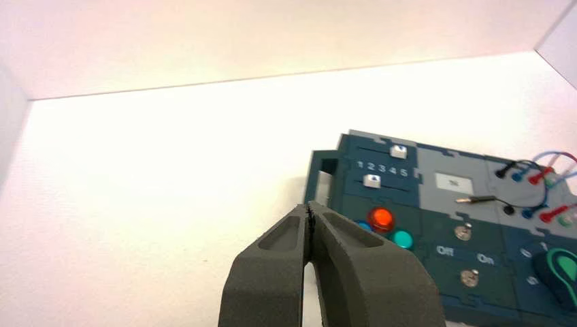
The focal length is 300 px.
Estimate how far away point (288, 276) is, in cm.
7.3
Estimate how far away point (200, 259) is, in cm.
40.4
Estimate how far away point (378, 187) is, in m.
0.379
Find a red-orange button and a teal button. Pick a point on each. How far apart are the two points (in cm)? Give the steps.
Red-orange button: pixel (382, 219), depth ≈ 35.1 cm
Teal button: pixel (403, 238), depth ≈ 33.9 cm
Difference in the image plane ≈ 2.9 cm
Depth difference = 35.1 - 33.9 = 1.2 cm
Total distance = √(difference in the image plane² + depth difference²) = √(2.9² + 1.2²) = 3.1 cm
